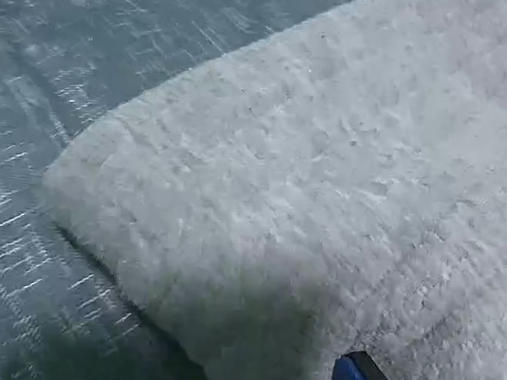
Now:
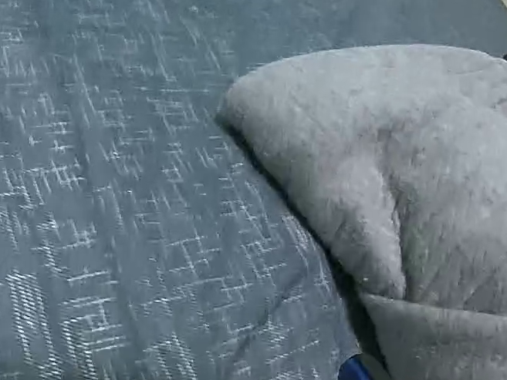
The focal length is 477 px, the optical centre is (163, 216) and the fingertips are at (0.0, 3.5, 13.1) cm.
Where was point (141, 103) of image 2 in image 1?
out of view
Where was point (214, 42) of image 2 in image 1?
[62, 99]
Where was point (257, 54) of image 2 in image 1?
[133, 87]
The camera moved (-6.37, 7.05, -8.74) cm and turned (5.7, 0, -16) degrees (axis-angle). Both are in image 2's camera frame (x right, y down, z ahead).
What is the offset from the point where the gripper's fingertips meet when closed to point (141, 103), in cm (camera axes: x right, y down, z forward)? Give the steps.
In image 1: out of view, so can't triangulate
Depth by eye ≈ 24.0 cm
Right of the camera = (x − centre x) × depth / focal length = (141 − 163) × 24.0 / 477 = -1.1 cm
Down from the camera = (y − centre y) × depth / focal length = (103 − 216) × 24.0 / 477 = -5.7 cm
Offset = (right, down, depth) − fingertips = (-1.1, -5.7, 24.0) − (0.0, 3.5, 13.1) = (-1.1, -9.2, 10.9) cm
Would the fingertips close on that exact spot? no
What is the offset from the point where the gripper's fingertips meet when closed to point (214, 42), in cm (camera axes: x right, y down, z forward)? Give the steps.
In image 1: (62, 99)
Lens distortion: small
Without the rotation = (62, 99) rotated by (-5.7, 0, 16) degrees = (93, 125)
Parallax in x = 93 − 214 = -121 px
Pixels from centre = 93 − 163 = -70 px
Depth = (focal length × move right − pixels from centre × move ahead) / parallax = (477 × (-6.37) − (-70) × (-8.74)) / (-121) = (-3038.49 − 611.8) / (-121) = -3650.29 / (-121) = 30.2 cm
Right of the camera ≈ 3.4 cm
Down from the camera ≈ -11.6 cm
Offset = (right, down, depth) − fingertips = (3.4, -11.6, 30.2) − (0.0, 3.5, 13.1) = (3.4, -15.1, 17.1) cm
Would the fingertips close on that exact spot? no
